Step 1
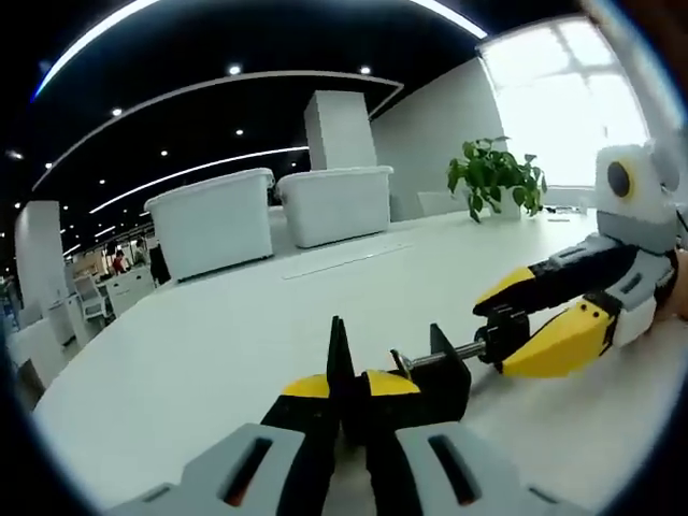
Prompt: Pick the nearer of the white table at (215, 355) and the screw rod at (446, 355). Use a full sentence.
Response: Looking at the white table at (215, 355) and the screw rod at (446, 355), the camera sits closer to the screw rod.

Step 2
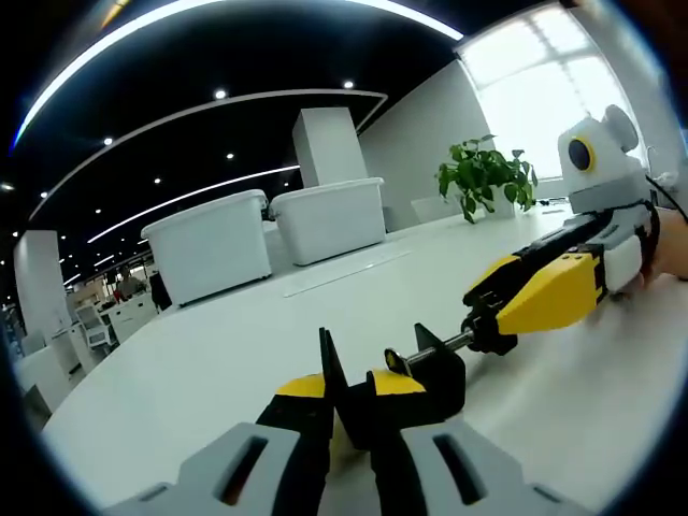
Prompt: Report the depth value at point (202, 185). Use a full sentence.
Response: Relative to the camera, point (202, 185) sits at a depth of 161.9 in.

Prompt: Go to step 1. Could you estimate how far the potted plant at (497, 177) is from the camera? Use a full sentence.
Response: From the lens, the potted plant at (497, 177) is about 24.7 in away.

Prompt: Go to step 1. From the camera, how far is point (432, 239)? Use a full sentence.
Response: The range from the camera to point (432, 239) is 22.2 in.

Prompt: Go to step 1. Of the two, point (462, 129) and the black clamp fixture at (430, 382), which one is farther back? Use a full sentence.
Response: Out of point (462, 129) and the black clamp fixture at (430, 382), the one further from the camera is point (462, 129).

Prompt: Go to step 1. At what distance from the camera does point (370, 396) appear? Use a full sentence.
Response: From the lens, point (370, 396) is about 2.9 in away.

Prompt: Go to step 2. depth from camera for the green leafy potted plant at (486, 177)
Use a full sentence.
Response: From the lens, the green leafy potted plant at (486, 177) is about 25.3 in away.

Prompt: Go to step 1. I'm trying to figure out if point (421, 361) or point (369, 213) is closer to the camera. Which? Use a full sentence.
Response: Looking at point (421, 361) and point (369, 213), the camera sits closer to point (421, 361).

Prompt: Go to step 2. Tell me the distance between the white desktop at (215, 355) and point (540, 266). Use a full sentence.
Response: The white desktop at (215, 355) and point (540, 266) sit about 12.8 in from each other.

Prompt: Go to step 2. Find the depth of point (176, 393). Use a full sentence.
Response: The distance between the camera and point (176, 393) comes out to 5.6 in.

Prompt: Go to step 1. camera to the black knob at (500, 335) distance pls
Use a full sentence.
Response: The camera is separated from the black knob at (500, 335) by 3.6 in.

